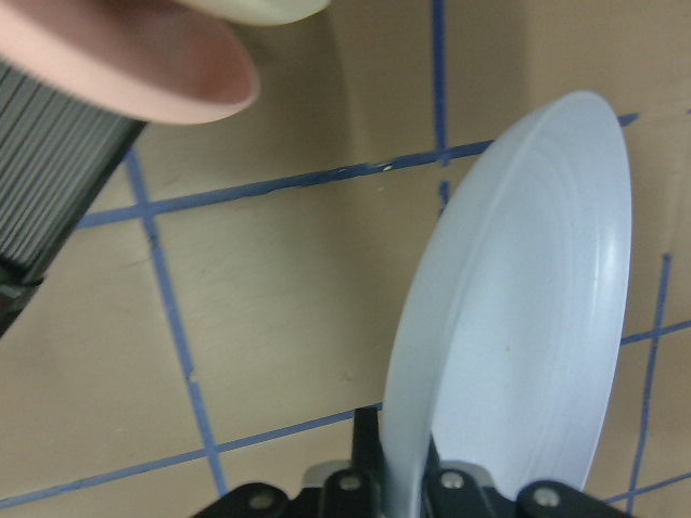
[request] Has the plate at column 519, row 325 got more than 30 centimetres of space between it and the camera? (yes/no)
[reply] no
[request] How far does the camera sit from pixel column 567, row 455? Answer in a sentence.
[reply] In this image, the depth of pixel column 567, row 455 is roughly 24.0 centimetres.
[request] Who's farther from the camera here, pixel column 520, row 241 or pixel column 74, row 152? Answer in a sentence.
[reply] Of pixel column 520, row 241 and pixel column 74, row 152, the more distant from the viewpoint is pixel column 74, row 152.
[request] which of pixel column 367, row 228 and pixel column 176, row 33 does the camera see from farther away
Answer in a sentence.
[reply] Depth comparison of pixel column 367, row 228 and pixel column 176, row 33: the farther is pixel column 367, row 228.
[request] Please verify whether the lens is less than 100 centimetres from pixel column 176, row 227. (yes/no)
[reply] yes
